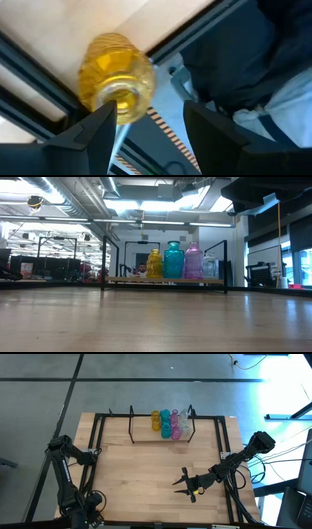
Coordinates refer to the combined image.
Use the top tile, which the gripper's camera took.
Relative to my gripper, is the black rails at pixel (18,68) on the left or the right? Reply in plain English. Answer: To line up with the black rails at pixel (18,68), the gripper must shift left.
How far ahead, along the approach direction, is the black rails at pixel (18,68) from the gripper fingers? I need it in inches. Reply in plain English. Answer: Looking down the gripper's axis, the fingertips are behind the black rails at pixel (18,68) by 3.9in.
